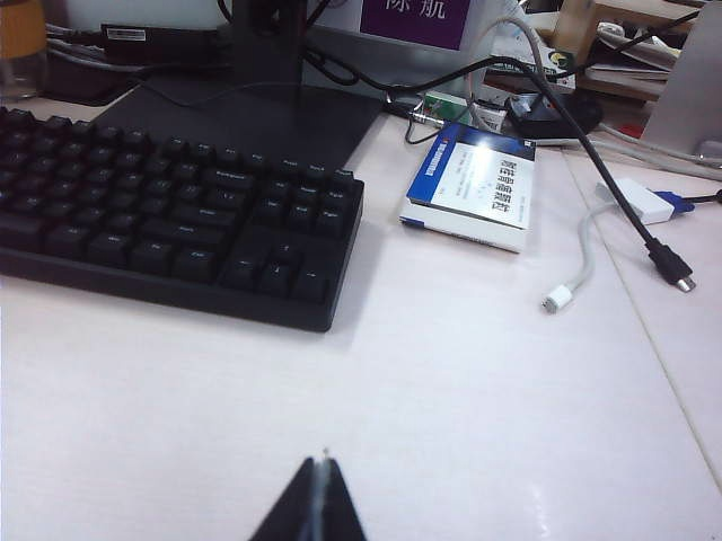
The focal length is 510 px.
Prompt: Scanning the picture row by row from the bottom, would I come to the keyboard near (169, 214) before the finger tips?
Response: No.

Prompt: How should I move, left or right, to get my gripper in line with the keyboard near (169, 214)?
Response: Should be left.

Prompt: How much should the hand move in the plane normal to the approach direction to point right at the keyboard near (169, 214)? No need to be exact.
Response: The gripper should go 0.12 m left and 0.04 m down.

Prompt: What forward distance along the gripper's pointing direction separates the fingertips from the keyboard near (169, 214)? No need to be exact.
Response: Around 0.22 m to go.

